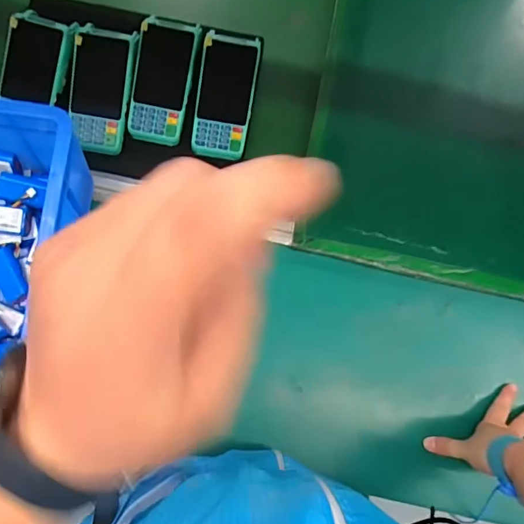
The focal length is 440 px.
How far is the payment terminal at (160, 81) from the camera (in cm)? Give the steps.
Endpoints: (172, 20), (149, 142)
Physical span: about 17.2 cm
Span in pixels = sqrt((172 - 149)^2 + (142 - 20)^2) = 124 px
Distance = focal length * physical span / span in pixels = 440 * 17.2 / 124 = 61.0 cm
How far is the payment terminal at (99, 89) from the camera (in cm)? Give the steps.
Endpoints: (107, 30), (90, 151)
Physical span: about 16.6 cm
Span in pixels = sqrt((107 - 90)^2 + (151 - 30)^2) = 122 px
Distance = focal length * physical span / span in pixels = 440 * 16.6 / 122 = 59.9 cm
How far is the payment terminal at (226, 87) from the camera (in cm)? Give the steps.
Endpoints: (233, 33), (213, 159)
Physical span: about 17.3 cm
Span in pixels = sqrt((233 - 213)^2 + (159 - 33)^2) = 128 px
Distance = focal length * physical span / span in pixels = 440 * 17.3 / 128 = 59.5 cm
